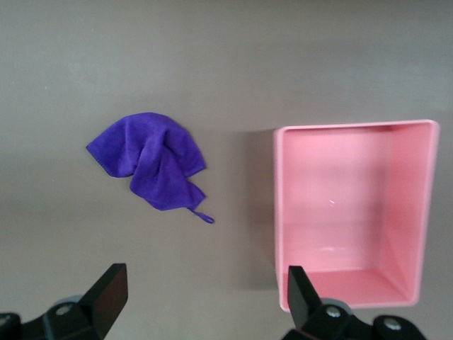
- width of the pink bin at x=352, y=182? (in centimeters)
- 25.2 centimeters or so.
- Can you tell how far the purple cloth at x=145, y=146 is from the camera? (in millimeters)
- It's about 488 millimeters away.
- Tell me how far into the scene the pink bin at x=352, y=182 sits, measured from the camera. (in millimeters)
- About 531 millimeters from the camera.
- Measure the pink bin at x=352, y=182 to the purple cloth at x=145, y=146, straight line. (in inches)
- I'd say 15.7 inches.
